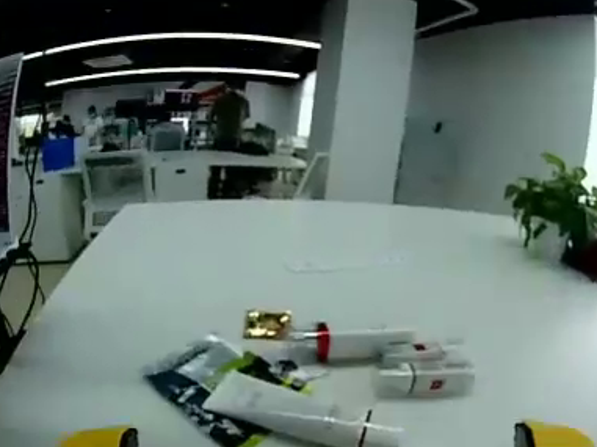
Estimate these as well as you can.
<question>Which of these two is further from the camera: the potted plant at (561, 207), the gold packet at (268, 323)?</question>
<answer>potted plant</answer>
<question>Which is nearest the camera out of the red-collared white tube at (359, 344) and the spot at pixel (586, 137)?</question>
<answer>red-collared white tube at (359, 344)</answer>
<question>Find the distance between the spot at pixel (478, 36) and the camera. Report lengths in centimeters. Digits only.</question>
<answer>277.6</answer>
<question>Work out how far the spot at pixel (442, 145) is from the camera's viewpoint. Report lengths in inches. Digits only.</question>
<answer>132.3</answer>
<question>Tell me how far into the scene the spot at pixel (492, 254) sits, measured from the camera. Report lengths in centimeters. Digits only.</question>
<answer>85.1</answer>
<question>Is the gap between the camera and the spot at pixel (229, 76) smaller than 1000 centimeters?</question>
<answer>Yep.</answer>
